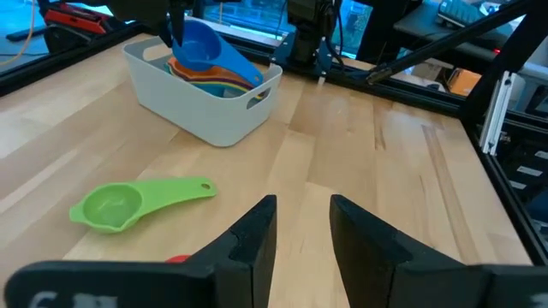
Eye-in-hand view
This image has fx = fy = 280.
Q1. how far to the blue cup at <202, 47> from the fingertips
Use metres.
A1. ~0.344 metres.

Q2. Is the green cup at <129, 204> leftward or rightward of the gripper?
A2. Left.

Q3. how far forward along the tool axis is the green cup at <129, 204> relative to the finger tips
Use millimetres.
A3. ~145 millimetres.

